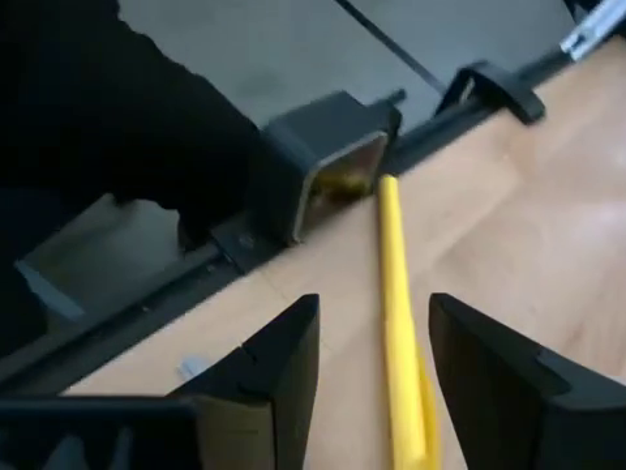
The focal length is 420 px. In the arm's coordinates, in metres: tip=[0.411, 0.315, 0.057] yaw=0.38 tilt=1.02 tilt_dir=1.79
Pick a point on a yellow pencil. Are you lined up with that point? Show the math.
Yellow pencil: at (401, 325)
Spot straight below the gripper: (325, 372)
Offset right in the image ≈ 0.028 m
Offset up in the image ≈ 0.018 m
Image right, in the arm's axes = (cos(yaw), sin(yaw)) = (cos(0.38), sin(0.38)) = (0.929, 0.371)
Image up, in the arm's axes = (-sin(yaw), cos(yaw)) = (-0.371, 0.929)
Move = offset right * image right + offset up * image up = 0.028 * (0.929, 0.371) + 0.018 * (-0.371, 0.929) = (0.019, 0.027) m
Target = tip + move = (0.411, 0.315) + (0.019, 0.027) = (0.430, 0.342) m
Distance to move = sqrt(0.019^2 + 0.027^2) = 0.033 m
Lined up (within 0.02 m)? 0.033 >= 0.02, so no
